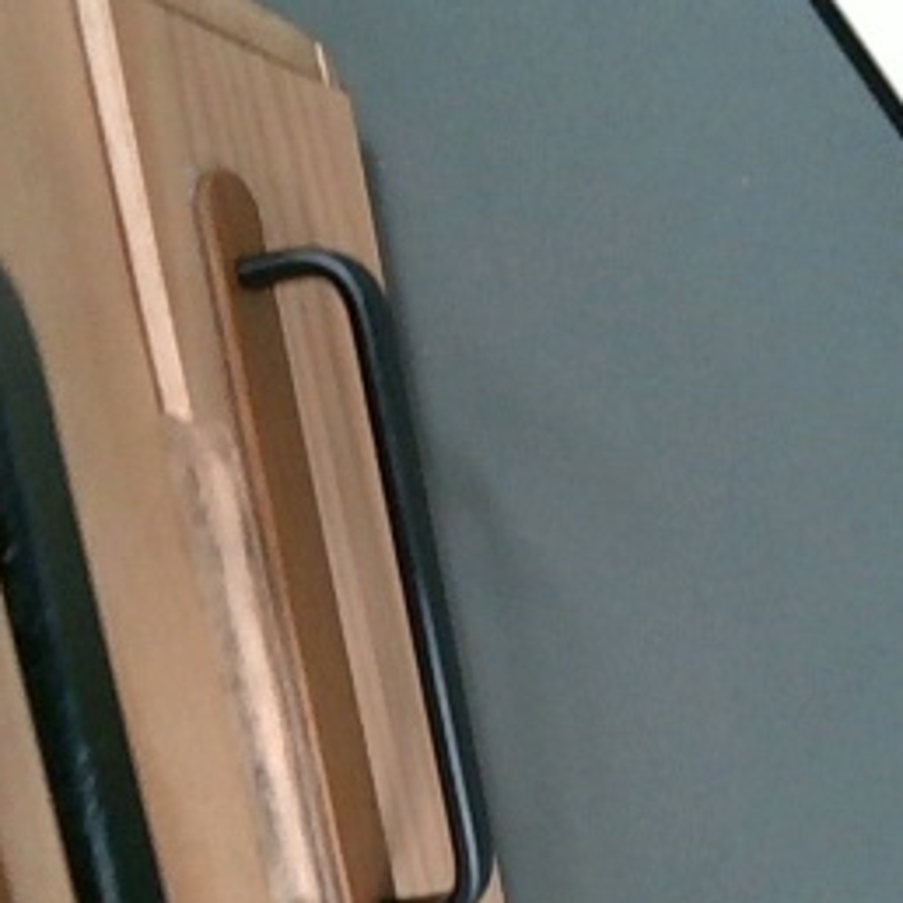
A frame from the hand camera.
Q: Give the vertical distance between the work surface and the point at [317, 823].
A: approx. 150 millimeters
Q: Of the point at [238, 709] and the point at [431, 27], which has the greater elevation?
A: the point at [238, 709]
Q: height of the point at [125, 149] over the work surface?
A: approx. 171 millimeters
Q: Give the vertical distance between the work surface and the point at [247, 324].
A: approx. 141 millimeters
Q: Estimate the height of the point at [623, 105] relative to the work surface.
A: approx. 0 millimeters
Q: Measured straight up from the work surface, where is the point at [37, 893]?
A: approx. 260 millimeters
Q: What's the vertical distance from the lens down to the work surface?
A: approx. 430 millimeters
